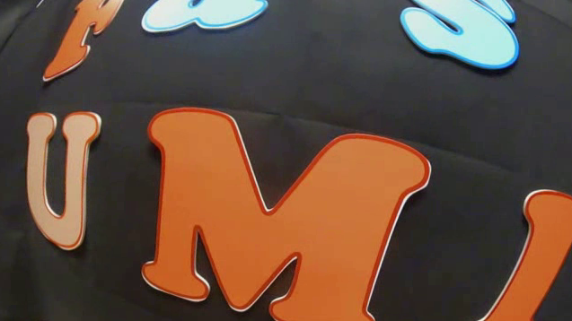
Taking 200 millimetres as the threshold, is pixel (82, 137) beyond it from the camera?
yes
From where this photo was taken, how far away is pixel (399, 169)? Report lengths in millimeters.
The camera sees pixel (399, 169) at a depth of 299 millimetres.
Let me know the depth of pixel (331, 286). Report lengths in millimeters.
Relative to the camera, pixel (331, 286) sits at a depth of 311 millimetres.
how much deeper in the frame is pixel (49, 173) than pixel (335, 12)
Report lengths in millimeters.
The depth of pixel (49, 173) exceeds that of pixel (335, 12) by 86 millimetres.
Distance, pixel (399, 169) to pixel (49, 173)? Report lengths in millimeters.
The Euclidean distance from pixel (399, 169) to pixel (49, 173) measures 570 millimetres.
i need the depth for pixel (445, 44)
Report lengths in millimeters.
From where the picture was taken, pixel (445, 44) is about 295 millimetres away.
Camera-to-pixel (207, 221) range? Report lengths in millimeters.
The z-distance from the camera to pixel (207, 221) is 337 millimetres.
